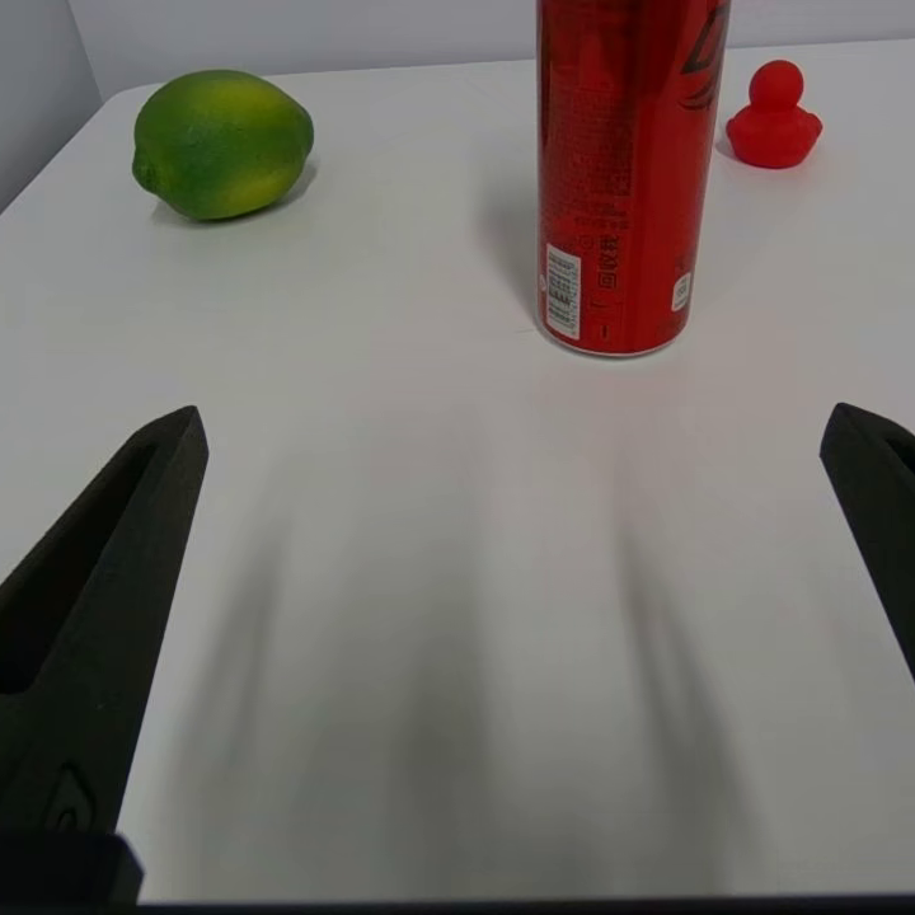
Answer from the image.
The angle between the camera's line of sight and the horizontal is 42 degrees.
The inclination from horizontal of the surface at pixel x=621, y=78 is 87 degrees.
